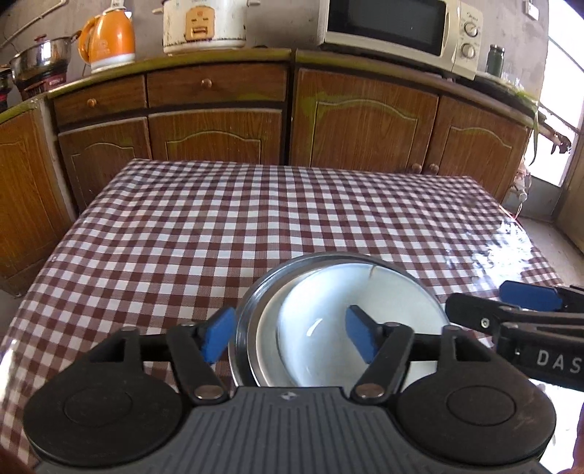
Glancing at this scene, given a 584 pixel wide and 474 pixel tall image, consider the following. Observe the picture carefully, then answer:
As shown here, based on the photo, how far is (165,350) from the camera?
0.290 ft

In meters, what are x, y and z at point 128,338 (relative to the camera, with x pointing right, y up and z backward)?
(-0.059, -0.033, -0.082)

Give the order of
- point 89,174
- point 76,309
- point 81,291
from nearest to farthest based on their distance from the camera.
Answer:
point 76,309 → point 81,291 → point 89,174

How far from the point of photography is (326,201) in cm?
45.0

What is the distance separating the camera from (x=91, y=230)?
1.116ft

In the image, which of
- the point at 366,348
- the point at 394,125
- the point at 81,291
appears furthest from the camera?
the point at 394,125

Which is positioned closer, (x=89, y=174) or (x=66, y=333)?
(x=66, y=333)

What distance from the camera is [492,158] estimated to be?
0.636 meters

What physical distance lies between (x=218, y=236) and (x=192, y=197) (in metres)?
0.119

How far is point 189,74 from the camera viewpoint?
0.539m

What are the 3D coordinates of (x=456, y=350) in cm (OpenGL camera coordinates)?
(6.1, -3.7, -8.1)

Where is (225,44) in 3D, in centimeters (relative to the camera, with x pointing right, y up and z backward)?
(-18.6, 58.2, -59.8)

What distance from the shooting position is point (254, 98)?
1.942ft

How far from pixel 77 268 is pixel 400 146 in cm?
74.5

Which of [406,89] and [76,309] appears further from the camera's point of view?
[406,89]

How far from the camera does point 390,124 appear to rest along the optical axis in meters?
0.612

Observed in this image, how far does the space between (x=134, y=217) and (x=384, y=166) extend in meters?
0.614

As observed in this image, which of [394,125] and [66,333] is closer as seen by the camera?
[66,333]

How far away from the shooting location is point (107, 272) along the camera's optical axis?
0.293 meters

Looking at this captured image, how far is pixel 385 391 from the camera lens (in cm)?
6.0

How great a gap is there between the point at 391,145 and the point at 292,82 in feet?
0.997

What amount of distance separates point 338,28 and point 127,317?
2.463 feet

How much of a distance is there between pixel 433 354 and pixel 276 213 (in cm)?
34.3
